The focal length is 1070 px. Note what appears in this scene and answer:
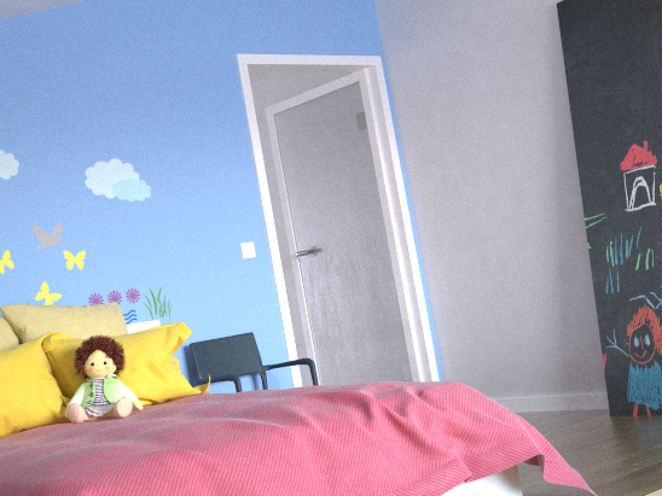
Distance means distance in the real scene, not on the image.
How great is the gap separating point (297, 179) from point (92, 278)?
216 cm

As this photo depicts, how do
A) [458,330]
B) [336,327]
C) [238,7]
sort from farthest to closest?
[336,327] > [458,330] > [238,7]

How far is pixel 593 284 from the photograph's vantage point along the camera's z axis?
5.13 m

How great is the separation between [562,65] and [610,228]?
0.88 meters

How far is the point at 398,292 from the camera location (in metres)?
6.25

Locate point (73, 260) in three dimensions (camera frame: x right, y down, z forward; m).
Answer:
(-1.18, 0.06, 4.87)

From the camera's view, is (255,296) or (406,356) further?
(406,356)

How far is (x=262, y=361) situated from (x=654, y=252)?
197 centimetres

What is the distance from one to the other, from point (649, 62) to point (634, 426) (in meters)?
1.64

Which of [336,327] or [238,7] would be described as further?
[336,327]

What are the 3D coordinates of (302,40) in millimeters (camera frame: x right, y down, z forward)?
(-159, -1156, 5937)

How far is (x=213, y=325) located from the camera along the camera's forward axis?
529 cm

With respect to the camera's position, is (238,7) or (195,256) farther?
(238,7)

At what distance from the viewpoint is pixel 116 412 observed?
387 centimetres

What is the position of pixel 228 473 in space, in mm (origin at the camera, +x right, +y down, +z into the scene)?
(-262, 578, 2736)

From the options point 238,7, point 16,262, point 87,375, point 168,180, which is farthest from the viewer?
point 238,7

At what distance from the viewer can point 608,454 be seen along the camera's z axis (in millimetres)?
4101

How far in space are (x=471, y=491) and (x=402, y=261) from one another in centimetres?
305

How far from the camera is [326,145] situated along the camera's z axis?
6583mm

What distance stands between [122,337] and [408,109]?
2579 millimetres

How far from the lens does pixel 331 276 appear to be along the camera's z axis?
21.8 feet

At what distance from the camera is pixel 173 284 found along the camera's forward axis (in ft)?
17.0

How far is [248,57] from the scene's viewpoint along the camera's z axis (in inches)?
223
